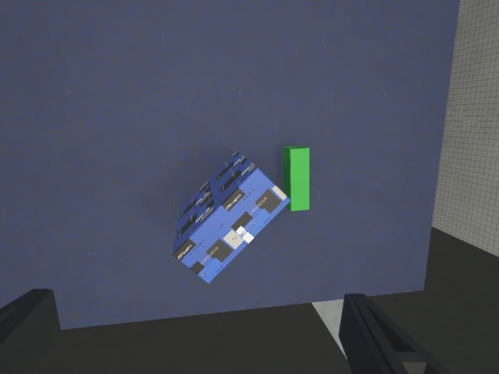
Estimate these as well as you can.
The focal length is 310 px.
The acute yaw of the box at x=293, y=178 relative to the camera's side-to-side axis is 87°.
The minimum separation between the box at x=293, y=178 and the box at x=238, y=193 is 1.1in.
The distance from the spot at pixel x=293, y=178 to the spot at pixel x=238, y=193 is 4.8in.
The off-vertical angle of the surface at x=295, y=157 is 89°.
